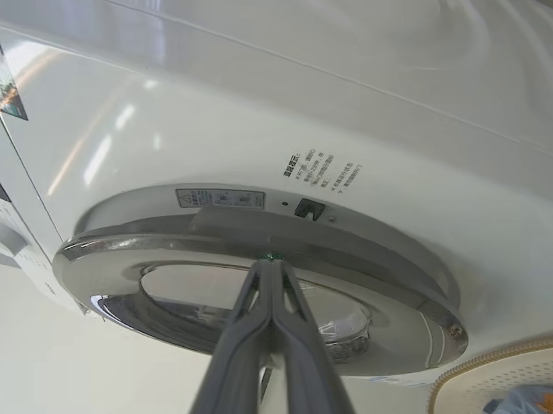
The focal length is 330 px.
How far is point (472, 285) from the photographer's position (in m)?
0.322

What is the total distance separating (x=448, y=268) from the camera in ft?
1.002

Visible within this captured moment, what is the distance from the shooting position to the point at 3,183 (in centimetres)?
30.7

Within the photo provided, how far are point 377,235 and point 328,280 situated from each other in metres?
0.059

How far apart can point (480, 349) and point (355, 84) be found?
1.344ft

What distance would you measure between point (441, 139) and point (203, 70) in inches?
6.58

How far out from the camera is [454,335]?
11.41 inches

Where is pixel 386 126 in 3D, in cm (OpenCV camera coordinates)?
(7.3, -5.4, 22.9)

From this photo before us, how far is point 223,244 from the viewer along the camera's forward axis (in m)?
0.226

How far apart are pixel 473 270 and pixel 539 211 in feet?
0.269

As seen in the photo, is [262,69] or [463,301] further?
[463,301]

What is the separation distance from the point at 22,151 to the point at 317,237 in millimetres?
252

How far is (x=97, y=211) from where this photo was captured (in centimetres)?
30.3

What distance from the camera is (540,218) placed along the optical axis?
248 millimetres

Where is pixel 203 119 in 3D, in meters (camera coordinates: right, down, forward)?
(-0.048, -0.058, 0.222)

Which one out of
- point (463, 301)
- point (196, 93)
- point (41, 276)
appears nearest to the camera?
point (196, 93)

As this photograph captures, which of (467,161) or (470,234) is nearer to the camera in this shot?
(467,161)

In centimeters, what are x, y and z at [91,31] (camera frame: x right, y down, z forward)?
(-11.5, -11.0, 20.4)

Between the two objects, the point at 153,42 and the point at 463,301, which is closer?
the point at 153,42

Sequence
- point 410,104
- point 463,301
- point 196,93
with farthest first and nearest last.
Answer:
point 463,301, point 410,104, point 196,93

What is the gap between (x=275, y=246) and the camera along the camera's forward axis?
0.732 feet

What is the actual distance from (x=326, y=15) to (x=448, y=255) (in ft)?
0.758

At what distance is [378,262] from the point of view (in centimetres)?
24.2
